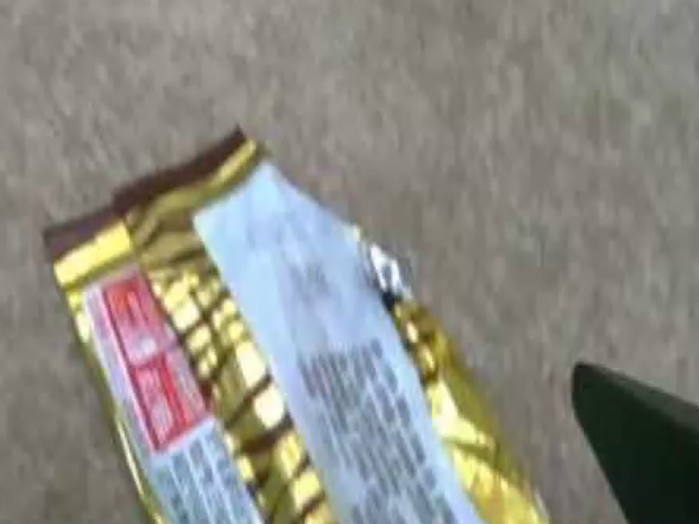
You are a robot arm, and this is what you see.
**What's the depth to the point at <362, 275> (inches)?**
7 in

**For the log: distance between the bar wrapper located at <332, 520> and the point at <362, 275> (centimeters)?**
4 cm

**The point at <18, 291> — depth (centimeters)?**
16 cm

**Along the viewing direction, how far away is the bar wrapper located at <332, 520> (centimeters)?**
15 cm

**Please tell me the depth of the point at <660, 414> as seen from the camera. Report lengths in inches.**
4 in

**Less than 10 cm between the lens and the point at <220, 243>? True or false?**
false

